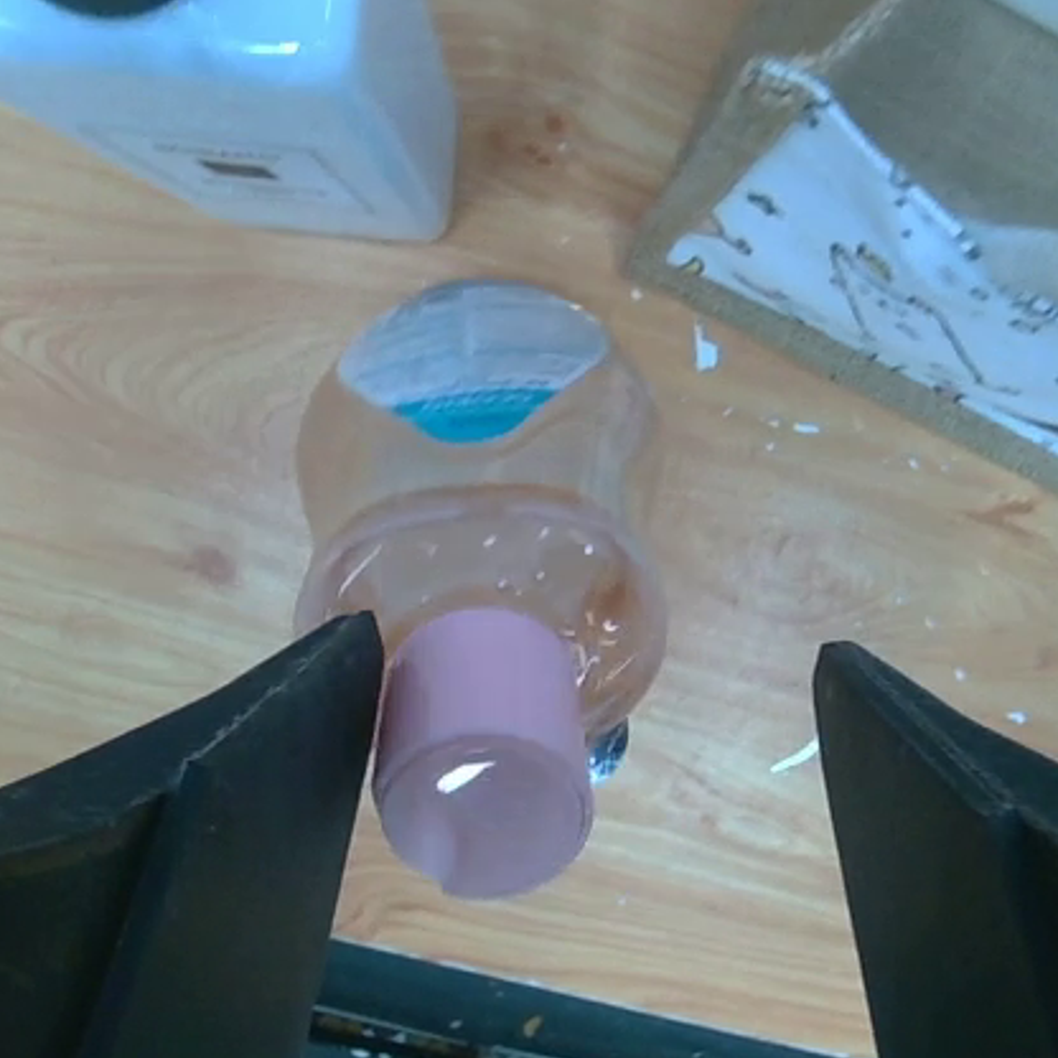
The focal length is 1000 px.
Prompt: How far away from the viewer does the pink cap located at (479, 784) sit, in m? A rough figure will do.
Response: 0.13 m

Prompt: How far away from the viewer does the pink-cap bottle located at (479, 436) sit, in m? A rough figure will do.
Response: 0.19 m

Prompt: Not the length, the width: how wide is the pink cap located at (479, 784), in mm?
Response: 28 mm

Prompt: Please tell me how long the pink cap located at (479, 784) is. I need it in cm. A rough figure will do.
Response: 4 cm

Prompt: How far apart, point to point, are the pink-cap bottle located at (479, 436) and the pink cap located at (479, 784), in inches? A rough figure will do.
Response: 3 in

